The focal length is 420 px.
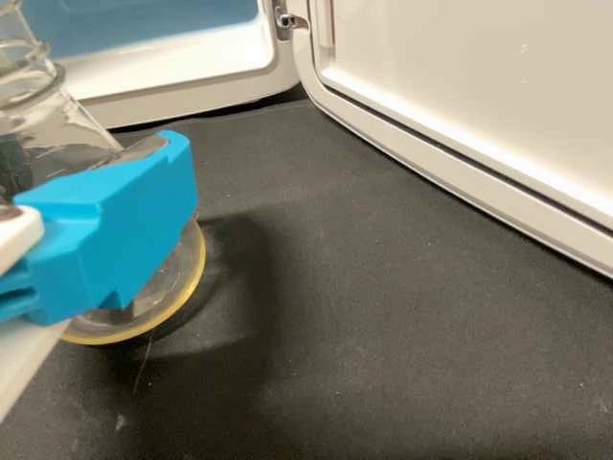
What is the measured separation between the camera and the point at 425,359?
0.554 feet

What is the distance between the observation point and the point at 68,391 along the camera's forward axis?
0.587ft

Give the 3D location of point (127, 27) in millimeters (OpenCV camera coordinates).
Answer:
(-162, -189, 391)

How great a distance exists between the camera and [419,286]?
0.636 feet

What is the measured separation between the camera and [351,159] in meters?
0.27

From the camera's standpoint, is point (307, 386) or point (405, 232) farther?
point (405, 232)

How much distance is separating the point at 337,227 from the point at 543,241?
0.10 metres

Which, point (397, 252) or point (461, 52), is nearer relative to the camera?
point (461, 52)

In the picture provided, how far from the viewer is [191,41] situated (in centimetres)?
35.4

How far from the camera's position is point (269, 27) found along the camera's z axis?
29.0 cm

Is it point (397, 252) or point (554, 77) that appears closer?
point (554, 77)

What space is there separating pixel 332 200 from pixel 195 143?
121mm

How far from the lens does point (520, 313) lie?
0.583ft

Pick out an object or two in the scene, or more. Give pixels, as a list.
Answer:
- flask (53, 121)

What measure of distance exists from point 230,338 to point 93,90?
23.0 centimetres

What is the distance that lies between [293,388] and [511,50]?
157 mm

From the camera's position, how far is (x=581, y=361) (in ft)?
0.53

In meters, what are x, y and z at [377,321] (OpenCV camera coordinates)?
(0.033, 0.040, 0.184)
